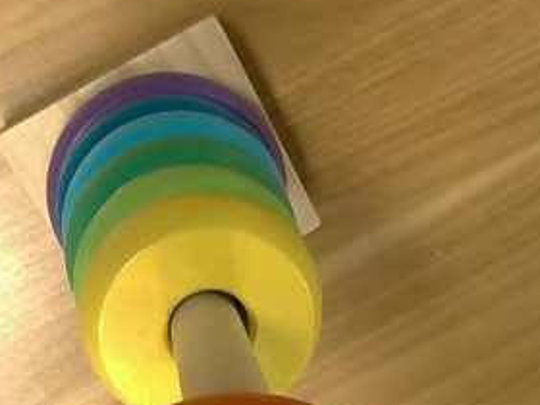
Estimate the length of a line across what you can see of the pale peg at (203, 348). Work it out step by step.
Physical span ≈ 1.3 cm
Opposite edges: (175, 355), (248, 339)
Span in the image = √((248 - 175)² + (355 - 339)²) = 75 px
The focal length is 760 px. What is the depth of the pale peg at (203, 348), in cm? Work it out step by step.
Depth = focal length × physical span / span in the image = 760 × 1.3 / 75 = 13.2 cm
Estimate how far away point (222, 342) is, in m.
0.13
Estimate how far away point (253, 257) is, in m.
0.14
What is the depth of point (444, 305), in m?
0.32
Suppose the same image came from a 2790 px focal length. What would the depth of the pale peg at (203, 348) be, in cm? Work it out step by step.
Depth = focal length × physical span / span in the image = 2790 × 1.3 / 75 = 48.4 cm
